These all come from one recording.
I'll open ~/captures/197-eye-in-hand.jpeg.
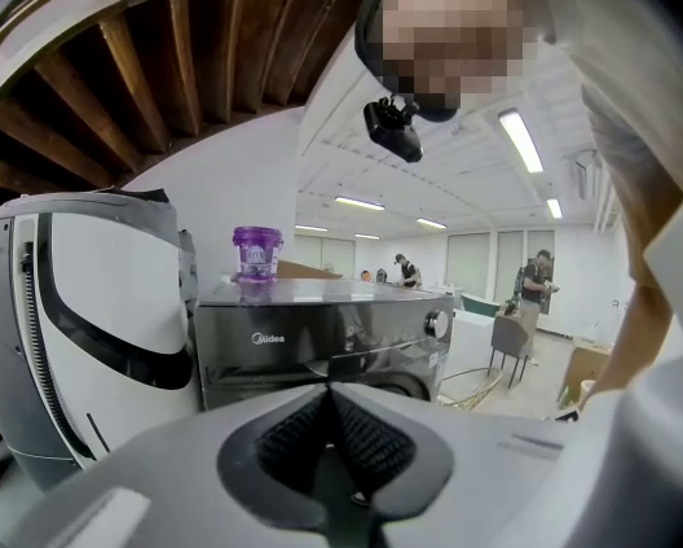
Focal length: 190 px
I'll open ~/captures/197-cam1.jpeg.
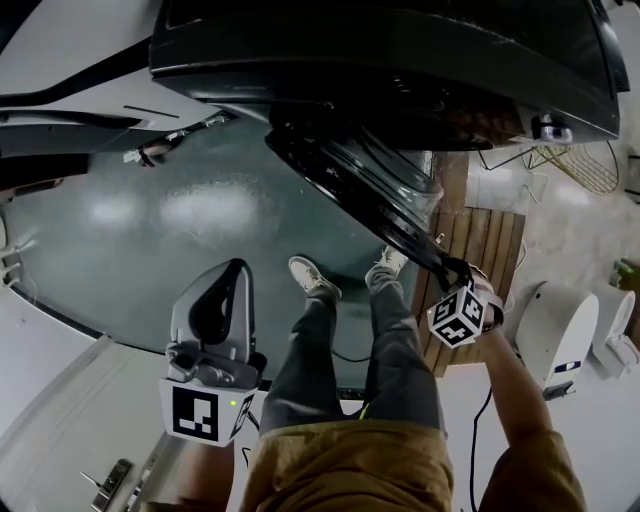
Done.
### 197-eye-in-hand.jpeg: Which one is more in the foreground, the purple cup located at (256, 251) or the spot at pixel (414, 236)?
the purple cup located at (256, 251)

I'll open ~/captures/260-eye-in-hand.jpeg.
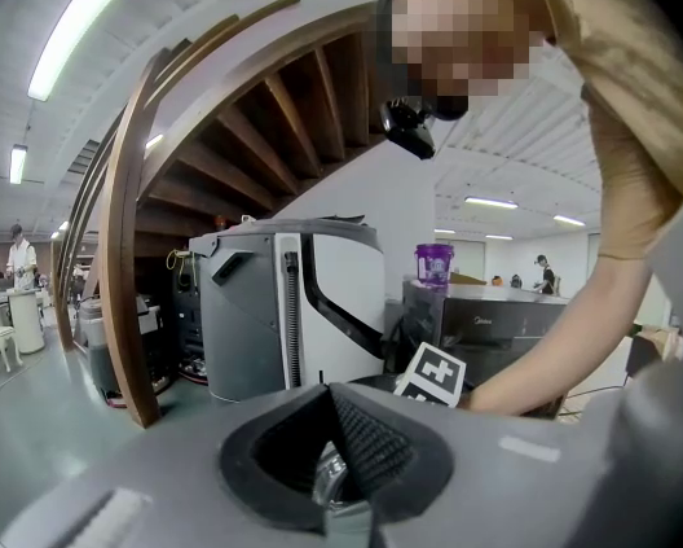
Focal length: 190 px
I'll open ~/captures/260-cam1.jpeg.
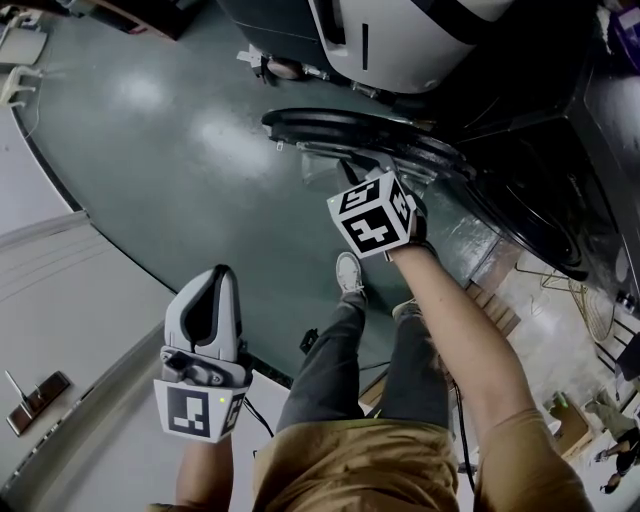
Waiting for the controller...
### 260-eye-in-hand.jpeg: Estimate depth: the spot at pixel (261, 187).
~1.54 meters

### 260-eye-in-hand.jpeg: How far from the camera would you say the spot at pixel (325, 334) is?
~0.56 meters

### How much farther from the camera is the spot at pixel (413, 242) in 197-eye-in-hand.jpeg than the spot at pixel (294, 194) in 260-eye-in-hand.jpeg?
4.41 meters

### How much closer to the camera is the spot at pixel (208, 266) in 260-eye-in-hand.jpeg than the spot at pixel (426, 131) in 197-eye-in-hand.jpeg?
1.46 meters

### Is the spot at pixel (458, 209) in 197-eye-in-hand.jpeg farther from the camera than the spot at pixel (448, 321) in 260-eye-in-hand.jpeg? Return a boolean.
true

